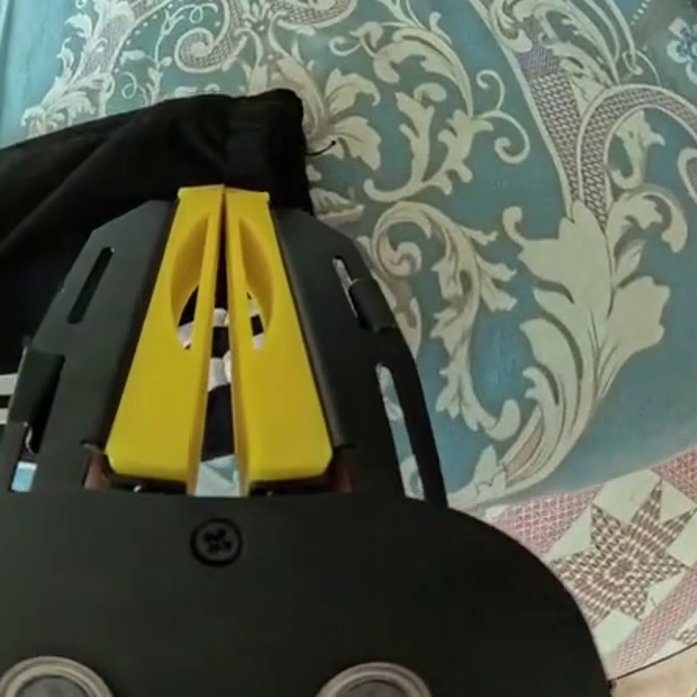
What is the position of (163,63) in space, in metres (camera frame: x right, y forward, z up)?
(-0.103, 0.202, 0.164)

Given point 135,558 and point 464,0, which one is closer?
point 135,558

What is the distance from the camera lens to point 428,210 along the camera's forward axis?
0.226m

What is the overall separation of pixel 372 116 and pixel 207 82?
98mm

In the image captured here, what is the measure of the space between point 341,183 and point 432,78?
81 millimetres

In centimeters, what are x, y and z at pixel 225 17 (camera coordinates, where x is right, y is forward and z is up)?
(-6.4, 20.1, 19.2)

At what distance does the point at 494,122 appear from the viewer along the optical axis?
219mm

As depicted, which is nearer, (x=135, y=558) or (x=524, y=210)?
(x=135, y=558)

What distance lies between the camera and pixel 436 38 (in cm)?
21.3

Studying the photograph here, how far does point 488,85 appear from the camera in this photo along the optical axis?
22.0 centimetres

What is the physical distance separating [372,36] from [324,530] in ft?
0.816

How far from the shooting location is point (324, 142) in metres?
0.218

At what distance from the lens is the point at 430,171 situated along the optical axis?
223 millimetres

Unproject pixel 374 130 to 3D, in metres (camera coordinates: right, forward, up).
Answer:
(0.018, 0.218, 0.113)

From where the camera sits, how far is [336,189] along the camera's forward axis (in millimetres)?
221

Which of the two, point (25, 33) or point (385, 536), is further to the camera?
point (25, 33)

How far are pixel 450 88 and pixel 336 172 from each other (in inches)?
3.26

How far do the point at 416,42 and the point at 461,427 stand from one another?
0.696 ft

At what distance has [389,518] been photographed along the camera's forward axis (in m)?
0.061

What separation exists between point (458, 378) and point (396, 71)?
16.9 cm

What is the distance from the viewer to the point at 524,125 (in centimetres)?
21.7
